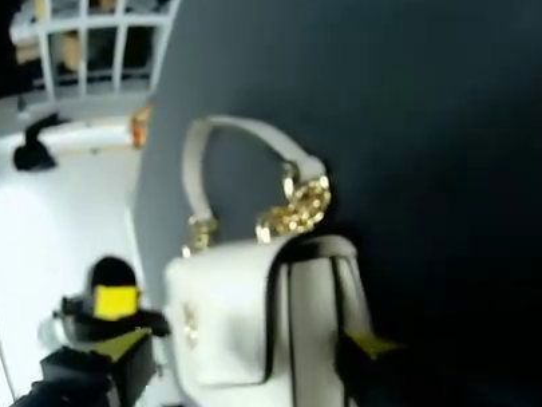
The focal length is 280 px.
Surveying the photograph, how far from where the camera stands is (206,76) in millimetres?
242

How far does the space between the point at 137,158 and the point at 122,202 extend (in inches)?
24.71

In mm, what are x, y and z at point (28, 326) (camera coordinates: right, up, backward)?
(-2215, -1090, -1729)

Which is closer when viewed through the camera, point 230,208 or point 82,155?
point 230,208

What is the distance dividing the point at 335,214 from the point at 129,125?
3.561 metres

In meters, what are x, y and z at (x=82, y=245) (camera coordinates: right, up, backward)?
(-1.831, -0.383, -2.319)

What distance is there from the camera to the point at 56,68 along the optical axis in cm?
260.8

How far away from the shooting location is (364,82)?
108mm

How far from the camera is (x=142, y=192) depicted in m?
0.663

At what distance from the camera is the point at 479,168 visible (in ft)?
0.240

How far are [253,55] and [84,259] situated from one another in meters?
2.822

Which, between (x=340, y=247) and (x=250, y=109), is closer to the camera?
(x=340, y=247)

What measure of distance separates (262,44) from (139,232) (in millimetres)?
809

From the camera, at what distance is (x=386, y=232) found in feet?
0.358

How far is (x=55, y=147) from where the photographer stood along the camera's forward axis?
2.554 metres

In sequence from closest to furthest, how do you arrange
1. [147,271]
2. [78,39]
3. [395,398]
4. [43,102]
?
[395,398] < [147,271] < [78,39] < [43,102]

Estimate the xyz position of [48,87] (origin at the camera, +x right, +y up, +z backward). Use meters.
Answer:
(-2.669, 1.518, -2.511)

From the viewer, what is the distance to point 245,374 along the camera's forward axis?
0.351ft

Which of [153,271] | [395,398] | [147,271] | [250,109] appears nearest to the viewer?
[395,398]

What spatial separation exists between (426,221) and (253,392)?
0.338ft

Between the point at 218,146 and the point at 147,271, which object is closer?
the point at 218,146

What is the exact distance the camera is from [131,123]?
307.3cm

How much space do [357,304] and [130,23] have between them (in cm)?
319.6
